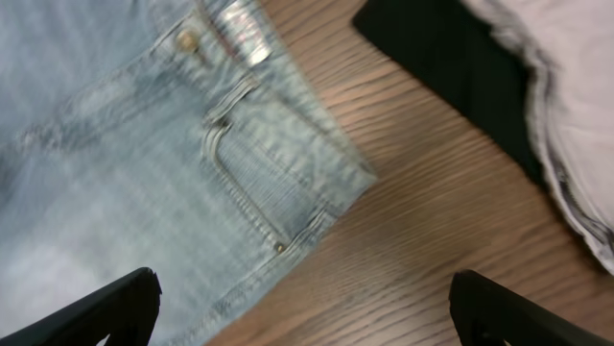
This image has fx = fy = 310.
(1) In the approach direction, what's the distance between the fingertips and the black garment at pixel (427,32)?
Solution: 7.1 in forward.
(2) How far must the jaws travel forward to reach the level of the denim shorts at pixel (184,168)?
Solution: Close to 6.9 in.
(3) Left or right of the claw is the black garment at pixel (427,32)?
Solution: From what I can see, right.
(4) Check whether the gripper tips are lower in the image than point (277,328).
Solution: No.
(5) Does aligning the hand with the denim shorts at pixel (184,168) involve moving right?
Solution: No
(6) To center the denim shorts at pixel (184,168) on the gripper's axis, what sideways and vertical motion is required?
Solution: It's 4.2 in left and 1.5 in down in the gripper's frame.
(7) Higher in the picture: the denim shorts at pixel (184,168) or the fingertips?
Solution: The denim shorts at pixel (184,168) is higher in the picture.
